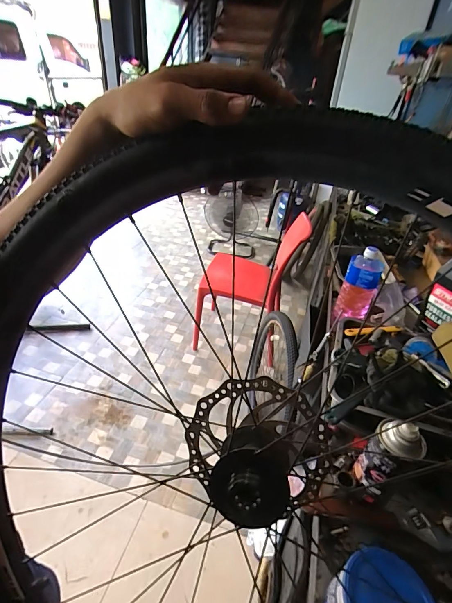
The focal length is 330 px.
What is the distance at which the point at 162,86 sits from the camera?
24.6cm

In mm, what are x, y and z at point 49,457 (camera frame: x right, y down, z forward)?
(-734, 648, 1356)

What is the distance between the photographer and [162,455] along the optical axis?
142.9cm

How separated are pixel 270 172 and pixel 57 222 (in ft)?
0.652

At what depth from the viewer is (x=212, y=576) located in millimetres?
1109

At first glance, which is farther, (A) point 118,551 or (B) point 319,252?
(B) point 319,252

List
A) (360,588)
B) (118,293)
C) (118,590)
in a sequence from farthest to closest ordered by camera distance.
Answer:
(118,293) > (118,590) > (360,588)

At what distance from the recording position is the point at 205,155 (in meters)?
0.271

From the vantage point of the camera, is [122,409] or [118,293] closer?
[122,409]

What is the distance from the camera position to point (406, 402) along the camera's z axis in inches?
21.86

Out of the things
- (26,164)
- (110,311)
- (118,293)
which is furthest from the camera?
(118,293)

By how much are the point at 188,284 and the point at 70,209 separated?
2190 mm

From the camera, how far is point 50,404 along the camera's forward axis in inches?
63.25

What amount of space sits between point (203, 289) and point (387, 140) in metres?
1.515

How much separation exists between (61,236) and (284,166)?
213 mm

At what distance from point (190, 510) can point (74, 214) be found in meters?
1.319

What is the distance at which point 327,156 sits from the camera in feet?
0.859

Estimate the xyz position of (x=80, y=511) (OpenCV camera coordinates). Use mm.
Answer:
(-556, 805, 1251)

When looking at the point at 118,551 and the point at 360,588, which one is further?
the point at 118,551

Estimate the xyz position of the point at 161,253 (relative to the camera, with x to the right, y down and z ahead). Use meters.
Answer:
(-0.572, -0.426, 2.913)

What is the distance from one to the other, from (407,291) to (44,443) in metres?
1.573

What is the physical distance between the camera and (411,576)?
38.1cm

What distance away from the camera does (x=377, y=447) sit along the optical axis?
46.2 centimetres
